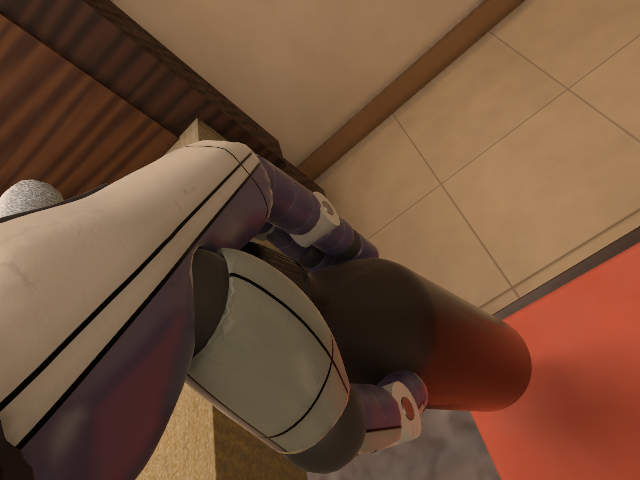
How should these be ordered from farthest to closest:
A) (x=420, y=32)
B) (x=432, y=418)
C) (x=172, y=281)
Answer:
(x=420, y=32)
(x=432, y=418)
(x=172, y=281)

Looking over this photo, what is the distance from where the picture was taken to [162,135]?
1.25 m

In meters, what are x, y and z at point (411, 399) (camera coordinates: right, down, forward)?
(0.029, 0.050, 0.137)

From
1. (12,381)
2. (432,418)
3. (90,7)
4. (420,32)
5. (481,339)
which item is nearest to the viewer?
(12,381)

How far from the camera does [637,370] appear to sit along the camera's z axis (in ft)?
0.93

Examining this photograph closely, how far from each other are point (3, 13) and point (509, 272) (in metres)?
1.29

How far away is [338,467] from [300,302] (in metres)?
0.04

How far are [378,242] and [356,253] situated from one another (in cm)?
118.4

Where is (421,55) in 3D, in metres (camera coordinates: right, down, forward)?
(0.343, -0.624, 1.486)

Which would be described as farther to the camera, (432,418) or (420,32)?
(420,32)

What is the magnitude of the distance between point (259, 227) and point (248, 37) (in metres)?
1.37

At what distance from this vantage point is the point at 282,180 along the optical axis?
14.3 centimetres

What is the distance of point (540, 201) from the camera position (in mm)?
1068

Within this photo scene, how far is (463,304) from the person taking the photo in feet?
0.68

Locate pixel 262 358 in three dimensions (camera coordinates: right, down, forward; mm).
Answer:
(-11, 22, 83)

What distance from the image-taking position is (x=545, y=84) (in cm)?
121.4

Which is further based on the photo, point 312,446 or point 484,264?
point 484,264

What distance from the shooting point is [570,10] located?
1.27 meters

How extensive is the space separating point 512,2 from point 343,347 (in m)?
1.61

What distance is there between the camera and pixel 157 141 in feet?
4.13

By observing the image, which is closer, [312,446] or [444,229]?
[312,446]

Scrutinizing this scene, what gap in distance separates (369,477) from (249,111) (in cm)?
130.0

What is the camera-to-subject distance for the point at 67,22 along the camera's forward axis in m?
1.02
